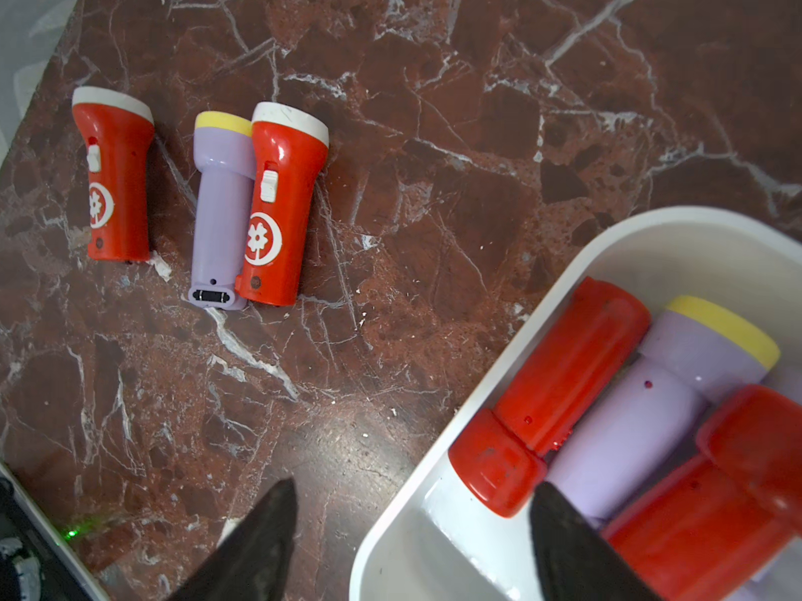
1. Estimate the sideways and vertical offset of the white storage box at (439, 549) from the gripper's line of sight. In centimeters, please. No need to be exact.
Right by 2 centimeters, down by 14 centimeters
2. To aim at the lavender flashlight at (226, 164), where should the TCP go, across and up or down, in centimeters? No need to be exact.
Left by 12 centimeters, up by 6 centimeters
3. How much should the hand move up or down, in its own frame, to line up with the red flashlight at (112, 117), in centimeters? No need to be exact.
Up by 9 centimeters
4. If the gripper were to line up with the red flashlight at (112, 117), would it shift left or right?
Left
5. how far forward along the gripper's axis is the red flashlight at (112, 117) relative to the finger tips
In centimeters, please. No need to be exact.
~21 centimeters
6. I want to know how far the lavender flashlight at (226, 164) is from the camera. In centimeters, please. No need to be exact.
~22 centimeters
